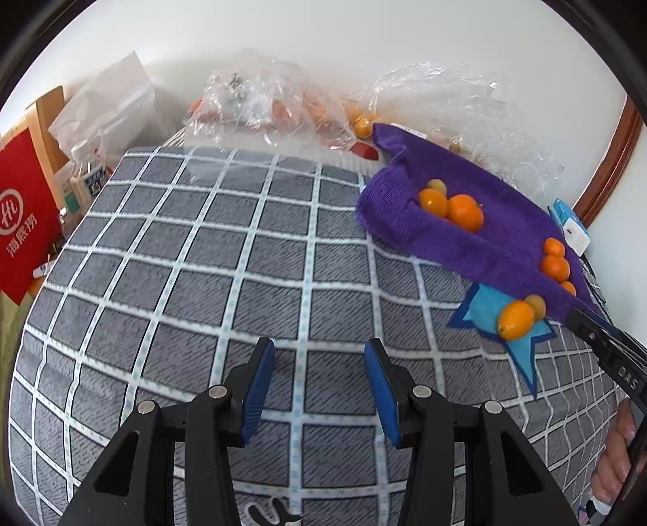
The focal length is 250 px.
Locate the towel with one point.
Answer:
(485, 227)

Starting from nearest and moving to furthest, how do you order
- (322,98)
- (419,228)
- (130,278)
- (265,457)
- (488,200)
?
(265,457) < (130,278) < (419,228) < (322,98) < (488,200)

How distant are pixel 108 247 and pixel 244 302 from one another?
0.385ft

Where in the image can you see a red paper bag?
(24, 211)

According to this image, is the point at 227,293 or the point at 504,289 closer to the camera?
the point at 227,293

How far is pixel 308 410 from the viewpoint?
0.358 feet

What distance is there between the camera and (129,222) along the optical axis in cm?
14.9

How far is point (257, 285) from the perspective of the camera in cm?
14.5

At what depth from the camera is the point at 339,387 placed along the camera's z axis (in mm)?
118

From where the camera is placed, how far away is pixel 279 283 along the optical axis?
5.89 inches

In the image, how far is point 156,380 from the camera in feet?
0.318

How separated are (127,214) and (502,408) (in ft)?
0.843

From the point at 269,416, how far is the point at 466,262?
0.179 meters

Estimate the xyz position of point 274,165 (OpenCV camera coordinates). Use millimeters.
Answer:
(-41, -106, 210)

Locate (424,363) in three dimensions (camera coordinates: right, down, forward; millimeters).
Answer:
(63, 50, 134)

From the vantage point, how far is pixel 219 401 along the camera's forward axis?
2.68 inches

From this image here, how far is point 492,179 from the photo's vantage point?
28.8 centimetres

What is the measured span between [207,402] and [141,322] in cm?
8.0

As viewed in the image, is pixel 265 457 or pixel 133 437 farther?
pixel 265 457
